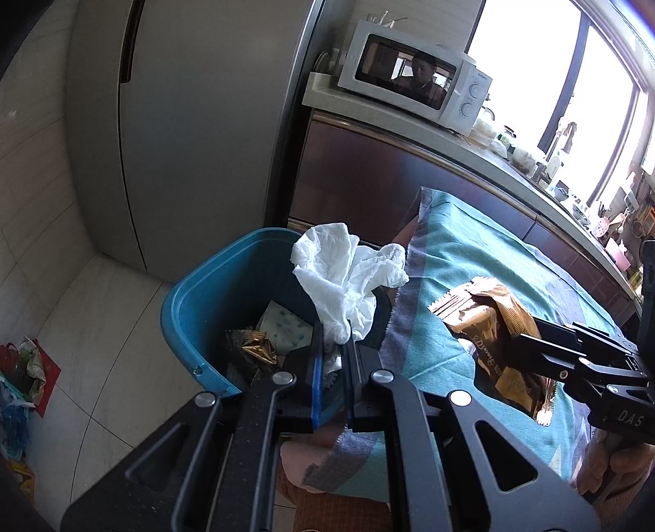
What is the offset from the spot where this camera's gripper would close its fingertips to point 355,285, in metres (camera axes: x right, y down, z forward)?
(0.014, -0.023, 0.014)

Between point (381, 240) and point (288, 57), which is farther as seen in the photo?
point (381, 240)

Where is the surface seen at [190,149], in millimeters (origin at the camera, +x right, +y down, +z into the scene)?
(-352, -289, 513)

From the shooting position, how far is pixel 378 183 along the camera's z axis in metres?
0.622

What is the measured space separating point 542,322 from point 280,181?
63.7 cm

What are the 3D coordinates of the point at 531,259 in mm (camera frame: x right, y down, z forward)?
(387, -9, 370)

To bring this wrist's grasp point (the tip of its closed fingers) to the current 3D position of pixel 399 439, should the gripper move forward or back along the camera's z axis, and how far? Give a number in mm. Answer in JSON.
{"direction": "back", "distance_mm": 79}

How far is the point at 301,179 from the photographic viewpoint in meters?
0.649

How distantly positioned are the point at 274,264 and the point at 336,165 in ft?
1.274

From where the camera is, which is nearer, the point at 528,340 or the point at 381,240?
the point at 528,340

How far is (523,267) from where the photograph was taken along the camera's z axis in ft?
1.095

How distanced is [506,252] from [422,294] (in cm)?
24.7

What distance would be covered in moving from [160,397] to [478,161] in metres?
1.199

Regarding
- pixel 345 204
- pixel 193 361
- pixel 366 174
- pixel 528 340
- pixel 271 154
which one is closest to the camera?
pixel 528 340

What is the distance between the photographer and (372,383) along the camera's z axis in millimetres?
77

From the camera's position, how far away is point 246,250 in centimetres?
28.4

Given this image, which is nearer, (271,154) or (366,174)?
(271,154)

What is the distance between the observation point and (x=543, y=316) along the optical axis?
0.842 ft

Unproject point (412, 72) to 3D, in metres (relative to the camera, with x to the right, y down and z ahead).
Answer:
(0.244, -0.573, 0.557)

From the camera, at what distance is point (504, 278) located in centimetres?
28.4

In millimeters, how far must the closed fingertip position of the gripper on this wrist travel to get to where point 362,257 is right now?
54

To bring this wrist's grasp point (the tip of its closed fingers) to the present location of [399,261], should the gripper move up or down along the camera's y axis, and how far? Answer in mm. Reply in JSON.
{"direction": "up", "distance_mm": 37}

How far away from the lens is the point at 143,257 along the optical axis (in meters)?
0.820

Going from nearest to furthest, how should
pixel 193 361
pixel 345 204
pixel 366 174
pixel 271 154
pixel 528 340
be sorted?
pixel 528 340
pixel 193 361
pixel 271 154
pixel 366 174
pixel 345 204

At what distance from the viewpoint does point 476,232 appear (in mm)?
350

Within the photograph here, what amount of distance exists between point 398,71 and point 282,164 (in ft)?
1.506

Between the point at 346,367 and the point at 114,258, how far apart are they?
133.6 centimetres
